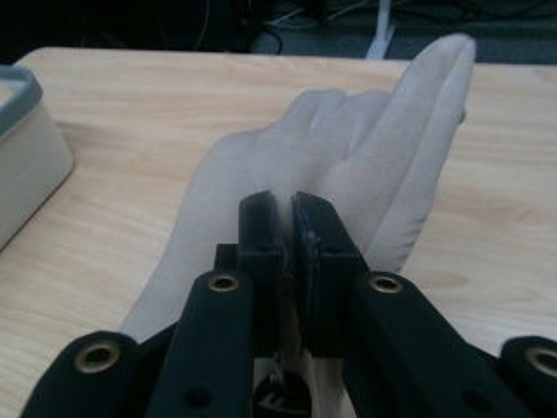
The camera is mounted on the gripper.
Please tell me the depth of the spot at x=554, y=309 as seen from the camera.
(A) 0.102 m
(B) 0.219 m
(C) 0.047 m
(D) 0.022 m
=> (B) 0.219 m
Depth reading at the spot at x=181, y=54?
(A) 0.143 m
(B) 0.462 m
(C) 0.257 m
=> (B) 0.462 m
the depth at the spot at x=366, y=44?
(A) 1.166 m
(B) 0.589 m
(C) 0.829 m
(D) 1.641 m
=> (D) 1.641 m
